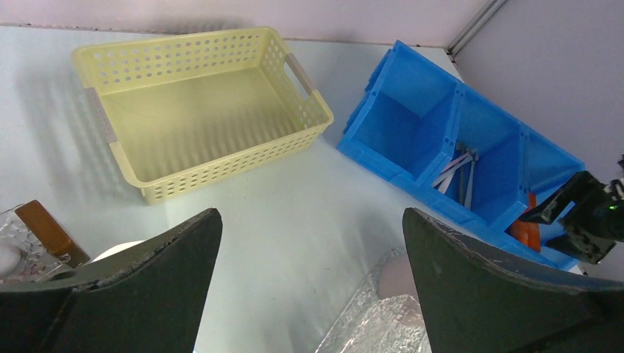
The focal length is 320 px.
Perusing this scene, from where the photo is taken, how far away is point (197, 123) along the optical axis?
1.621 feet

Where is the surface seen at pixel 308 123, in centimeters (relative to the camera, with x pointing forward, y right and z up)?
(52.9, -0.9, 8.9)

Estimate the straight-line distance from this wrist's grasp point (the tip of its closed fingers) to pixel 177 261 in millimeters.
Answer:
64

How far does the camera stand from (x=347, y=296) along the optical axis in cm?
45.5

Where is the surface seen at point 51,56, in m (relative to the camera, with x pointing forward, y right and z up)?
(0.462, -0.387, 0.178)

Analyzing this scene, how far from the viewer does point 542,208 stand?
1.691 ft

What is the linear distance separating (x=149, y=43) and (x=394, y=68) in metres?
0.435

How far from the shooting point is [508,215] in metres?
0.522

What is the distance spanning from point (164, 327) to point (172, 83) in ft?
1.631

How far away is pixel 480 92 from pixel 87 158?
2.998ft

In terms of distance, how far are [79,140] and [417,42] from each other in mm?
793

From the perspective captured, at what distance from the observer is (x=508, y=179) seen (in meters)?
0.564

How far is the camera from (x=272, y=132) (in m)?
0.536

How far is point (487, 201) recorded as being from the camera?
1.890 feet

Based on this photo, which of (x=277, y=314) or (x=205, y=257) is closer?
(x=205, y=257)

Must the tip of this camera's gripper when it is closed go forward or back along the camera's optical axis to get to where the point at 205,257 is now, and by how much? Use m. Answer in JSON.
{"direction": "back", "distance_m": 0.021}

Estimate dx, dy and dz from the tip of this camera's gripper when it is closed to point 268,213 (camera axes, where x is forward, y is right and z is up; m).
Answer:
(0.321, -0.067, -0.035)

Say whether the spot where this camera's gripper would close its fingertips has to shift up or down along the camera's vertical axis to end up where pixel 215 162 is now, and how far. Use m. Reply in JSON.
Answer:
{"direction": "up", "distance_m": 0.036}

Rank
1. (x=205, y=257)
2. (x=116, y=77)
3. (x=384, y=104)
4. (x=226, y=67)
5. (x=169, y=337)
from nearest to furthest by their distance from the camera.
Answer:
1. (x=169, y=337)
2. (x=205, y=257)
3. (x=116, y=77)
4. (x=226, y=67)
5. (x=384, y=104)

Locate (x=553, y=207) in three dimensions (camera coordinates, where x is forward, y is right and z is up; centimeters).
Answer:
(49.8, 38.1, -4.8)

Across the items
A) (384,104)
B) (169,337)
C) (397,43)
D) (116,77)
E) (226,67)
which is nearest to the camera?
(169,337)

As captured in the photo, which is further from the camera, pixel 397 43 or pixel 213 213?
pixel 397 43

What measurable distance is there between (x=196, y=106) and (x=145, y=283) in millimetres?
470

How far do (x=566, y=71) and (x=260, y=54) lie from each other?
66.7cm

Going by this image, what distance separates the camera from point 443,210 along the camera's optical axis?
552mm

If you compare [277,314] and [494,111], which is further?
[494,111]

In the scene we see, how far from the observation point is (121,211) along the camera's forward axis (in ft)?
1.314
